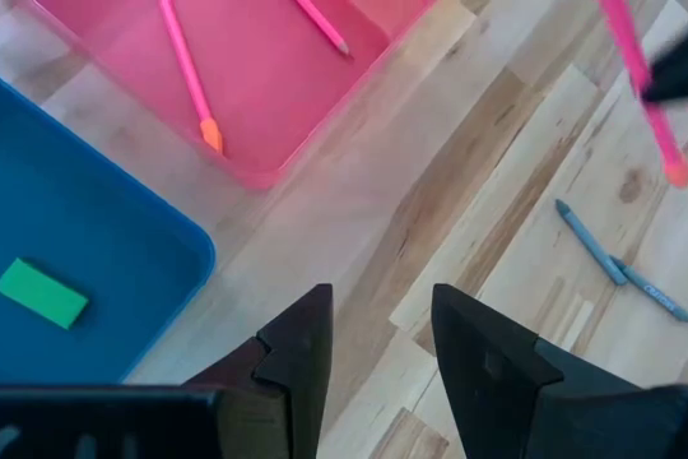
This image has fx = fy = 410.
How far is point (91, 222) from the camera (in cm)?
25.7
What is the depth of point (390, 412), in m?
0.28
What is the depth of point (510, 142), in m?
0.33
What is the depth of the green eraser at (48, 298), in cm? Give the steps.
True size ~ 4.8 cm
Edge pixels: (5, 273), (78, 315)
Size in pixels = sqrt((78 - 5)**2 + (315 - 273)**2) = 84 px
Distance = focal length * true size / size in pixels = 410 * 4.8 / 84 = 23.4 cm
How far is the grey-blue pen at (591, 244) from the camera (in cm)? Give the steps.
True size ~ 8.8 cm
Edge pixels: (555, 200), (624, 284)
Size in pixels = sqrt((624 - 555)**2 + (284 - 200)**2) = 109 px
Distance = focal length * true size / size in pixels = 410 * 8.8 / 109 = 33.1 cm
